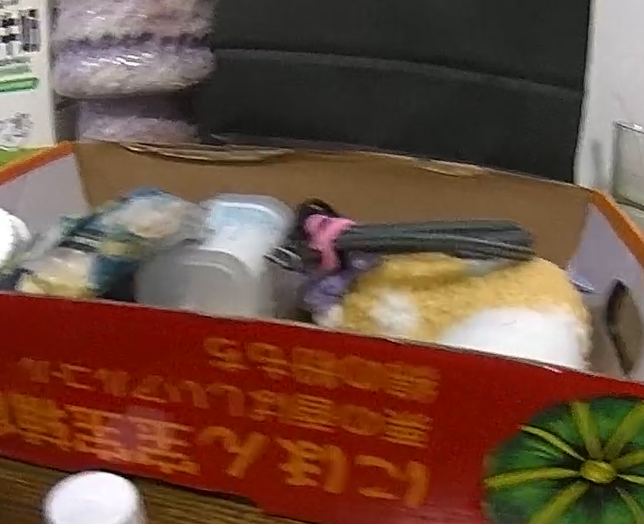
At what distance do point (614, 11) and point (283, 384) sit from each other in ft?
1.514

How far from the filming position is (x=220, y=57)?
0.445 m

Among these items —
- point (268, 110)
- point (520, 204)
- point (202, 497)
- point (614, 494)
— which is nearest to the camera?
point (614, 494)

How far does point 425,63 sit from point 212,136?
0.520ft

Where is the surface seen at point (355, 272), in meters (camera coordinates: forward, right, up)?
(0.263, 0.013, -0.004)

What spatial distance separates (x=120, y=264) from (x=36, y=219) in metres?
0.183

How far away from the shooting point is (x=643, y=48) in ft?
1.539

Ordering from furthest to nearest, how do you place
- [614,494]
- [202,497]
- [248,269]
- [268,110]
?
[268,110] → [248,269] → [202,497] → [614,494]

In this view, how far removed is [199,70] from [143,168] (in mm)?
119

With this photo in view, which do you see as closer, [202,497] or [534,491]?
[534,491]

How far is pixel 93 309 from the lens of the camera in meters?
0.167

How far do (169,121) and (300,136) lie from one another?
0.367 ft

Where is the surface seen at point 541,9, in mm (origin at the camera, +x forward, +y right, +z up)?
(377, 138, 169)

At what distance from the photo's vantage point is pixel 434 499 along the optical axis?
0.171 metres

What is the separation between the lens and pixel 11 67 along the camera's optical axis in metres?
0.493

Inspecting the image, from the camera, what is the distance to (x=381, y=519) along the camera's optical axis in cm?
17.9

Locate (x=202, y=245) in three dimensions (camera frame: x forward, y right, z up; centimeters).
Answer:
(22.1, -4.0, 0.6)

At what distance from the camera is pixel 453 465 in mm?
165

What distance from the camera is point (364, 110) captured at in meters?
0.437

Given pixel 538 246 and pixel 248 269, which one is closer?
pixel 248 269

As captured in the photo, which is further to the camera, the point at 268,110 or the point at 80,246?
the point at 268,110

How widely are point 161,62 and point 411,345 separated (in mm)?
372

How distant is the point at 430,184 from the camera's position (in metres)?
0.366
